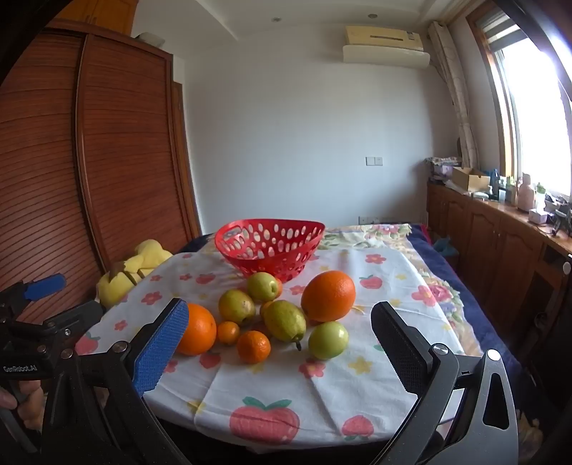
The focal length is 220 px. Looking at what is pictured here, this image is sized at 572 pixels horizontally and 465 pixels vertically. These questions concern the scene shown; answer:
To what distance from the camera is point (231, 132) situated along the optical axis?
2080mm

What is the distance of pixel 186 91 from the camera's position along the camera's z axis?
1.967 metres

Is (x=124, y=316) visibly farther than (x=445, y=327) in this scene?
Yes

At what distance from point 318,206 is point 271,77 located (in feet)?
4.711

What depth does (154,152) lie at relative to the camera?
1.061 meters

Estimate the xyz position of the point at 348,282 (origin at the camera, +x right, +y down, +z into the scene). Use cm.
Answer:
(10.3, 7.0, 31.8)

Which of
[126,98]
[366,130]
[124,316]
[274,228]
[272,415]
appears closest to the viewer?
[272,415]

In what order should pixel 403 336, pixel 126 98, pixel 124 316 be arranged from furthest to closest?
pixel 126 98 → pixel 124 316 → pixel 403 336

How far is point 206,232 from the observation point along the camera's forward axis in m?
2.575

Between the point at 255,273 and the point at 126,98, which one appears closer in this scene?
the point at 255,273

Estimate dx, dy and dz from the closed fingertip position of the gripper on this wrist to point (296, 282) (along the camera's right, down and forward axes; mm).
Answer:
(33, 61, 328)

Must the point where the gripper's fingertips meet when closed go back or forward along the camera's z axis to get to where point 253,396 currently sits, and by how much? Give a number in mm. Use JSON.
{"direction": "forward", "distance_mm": 87}

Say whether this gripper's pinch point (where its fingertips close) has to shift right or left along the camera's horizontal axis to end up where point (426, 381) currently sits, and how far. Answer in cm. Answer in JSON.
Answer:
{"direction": "right", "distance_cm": 5.1}

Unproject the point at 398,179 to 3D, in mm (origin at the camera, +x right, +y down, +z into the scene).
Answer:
(1184, -573, 1928)

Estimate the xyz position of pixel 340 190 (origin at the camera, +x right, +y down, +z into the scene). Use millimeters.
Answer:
(601, -456, 2108)

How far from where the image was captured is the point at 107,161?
0.736m

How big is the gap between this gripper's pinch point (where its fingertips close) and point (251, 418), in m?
0.183

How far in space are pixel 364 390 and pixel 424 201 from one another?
7.527 feet

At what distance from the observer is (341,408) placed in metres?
0.187

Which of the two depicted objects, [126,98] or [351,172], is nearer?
[126,98]

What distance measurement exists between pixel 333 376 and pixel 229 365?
0.143 meters

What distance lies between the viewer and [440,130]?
1.610 m

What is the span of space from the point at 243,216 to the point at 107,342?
217.4 cm

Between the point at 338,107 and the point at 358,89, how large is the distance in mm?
299

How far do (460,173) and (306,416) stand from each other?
1.908m

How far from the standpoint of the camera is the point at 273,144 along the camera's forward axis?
206.1 cm

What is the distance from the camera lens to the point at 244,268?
41.3cm
